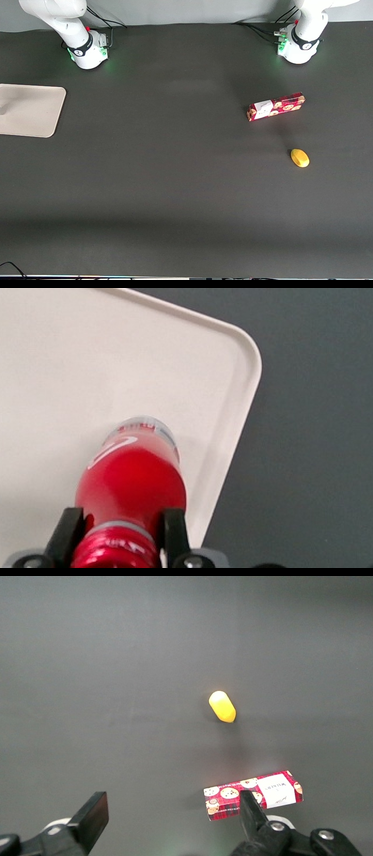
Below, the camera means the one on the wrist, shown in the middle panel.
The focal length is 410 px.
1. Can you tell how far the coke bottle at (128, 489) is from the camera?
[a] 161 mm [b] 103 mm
a
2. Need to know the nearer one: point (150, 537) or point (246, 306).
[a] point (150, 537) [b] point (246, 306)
a
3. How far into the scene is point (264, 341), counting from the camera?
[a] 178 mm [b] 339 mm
b
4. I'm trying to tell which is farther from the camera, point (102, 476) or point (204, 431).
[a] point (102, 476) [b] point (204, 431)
b
